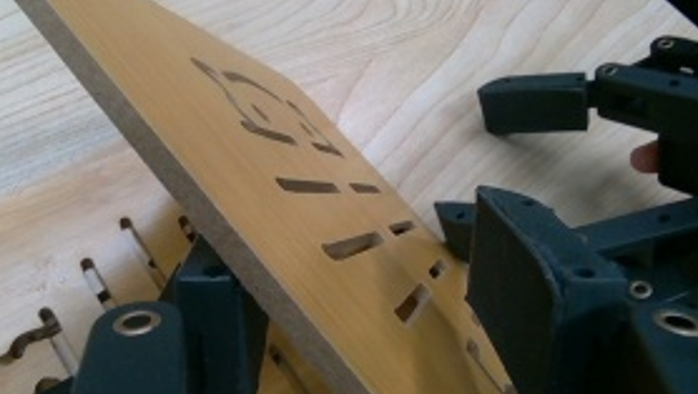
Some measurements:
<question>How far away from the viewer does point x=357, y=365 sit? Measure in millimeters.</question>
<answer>70 mm</answer>
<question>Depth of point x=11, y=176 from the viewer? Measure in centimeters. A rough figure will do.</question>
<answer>16 cm</answer>
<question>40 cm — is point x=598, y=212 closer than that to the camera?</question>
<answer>Yes</answer>
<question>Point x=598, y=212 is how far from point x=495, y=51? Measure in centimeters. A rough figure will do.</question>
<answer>9 cm</answer>
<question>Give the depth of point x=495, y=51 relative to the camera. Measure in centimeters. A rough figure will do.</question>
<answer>26 cm</answer>
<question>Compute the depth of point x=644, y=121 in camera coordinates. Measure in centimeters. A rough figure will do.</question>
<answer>20 cm</answer>
